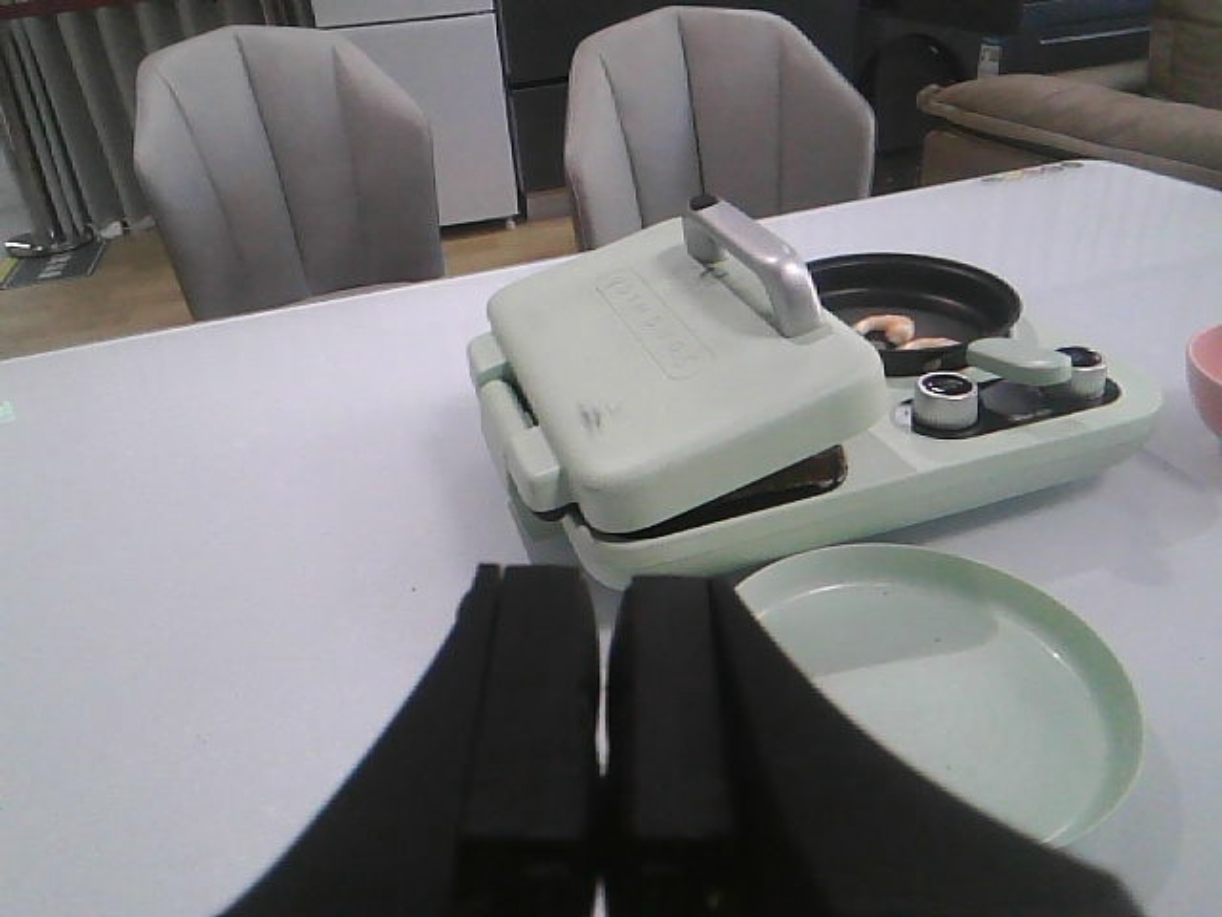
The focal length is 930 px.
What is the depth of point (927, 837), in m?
0.066
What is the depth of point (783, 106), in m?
1.442
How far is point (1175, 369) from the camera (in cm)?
67.3
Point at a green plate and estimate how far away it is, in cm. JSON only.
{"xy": [951, 660], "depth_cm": 43.9}
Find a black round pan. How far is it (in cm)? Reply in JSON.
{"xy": [951, 300], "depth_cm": 66.2}
